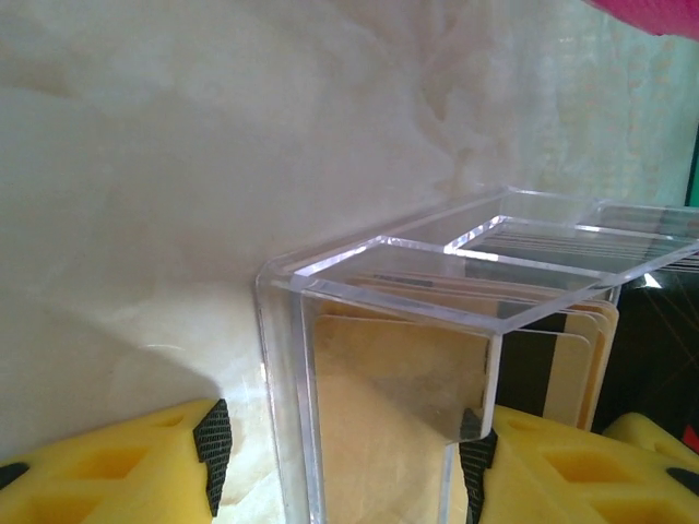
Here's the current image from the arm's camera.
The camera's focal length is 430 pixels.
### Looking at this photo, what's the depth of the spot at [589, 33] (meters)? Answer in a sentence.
Seen from the camera, the spot at [589, 33] lies at a depth of 0.152 m.

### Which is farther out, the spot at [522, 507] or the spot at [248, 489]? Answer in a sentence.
In this photo, of the spot at [522, 507] and the spot at [248, 489], the more distant one is the spot at [248, 489].

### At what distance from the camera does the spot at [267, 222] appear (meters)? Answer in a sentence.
Seen from the camera, the spot at [267, 222] lies at a depth of 0.089 m.

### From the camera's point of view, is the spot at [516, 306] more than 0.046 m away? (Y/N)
Y

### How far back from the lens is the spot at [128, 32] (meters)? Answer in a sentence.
Along the camera's viewing axis, the spot at [128, 32] is 0.064 m out.

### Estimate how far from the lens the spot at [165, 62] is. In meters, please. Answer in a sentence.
The depth of the spot at [165, 62] is 0.068 m.

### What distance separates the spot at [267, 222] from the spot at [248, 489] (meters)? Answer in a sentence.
distance from the spot at [267, 222] to the spot at [248, 489] is roughly 0.068 m

